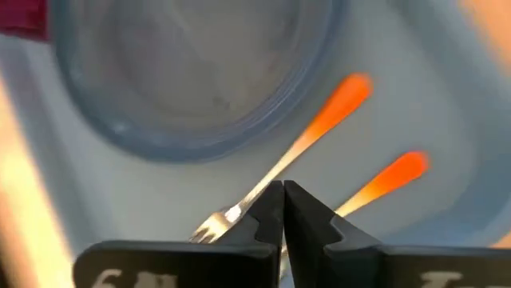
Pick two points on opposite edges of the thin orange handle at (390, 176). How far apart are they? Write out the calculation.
True size: about 6.1 cm
Edge pixels: (342, 204), (427, 156)
Size in the image = sqrt((427 - 342)^2 + (204 - 156)^2) = 98 px
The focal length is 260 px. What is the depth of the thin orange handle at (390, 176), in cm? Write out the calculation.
Depth = focal length * true size / size in the image = 260 * 6.1 / 98 = 16.2 cm
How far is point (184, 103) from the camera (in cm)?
20.9
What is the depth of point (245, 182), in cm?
19.8
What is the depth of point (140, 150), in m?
0.205
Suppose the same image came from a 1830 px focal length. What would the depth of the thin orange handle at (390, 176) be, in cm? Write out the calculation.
Depth = focal length * true size / size in the image = 1830 * 6.1 / 98 = 113.9 cm
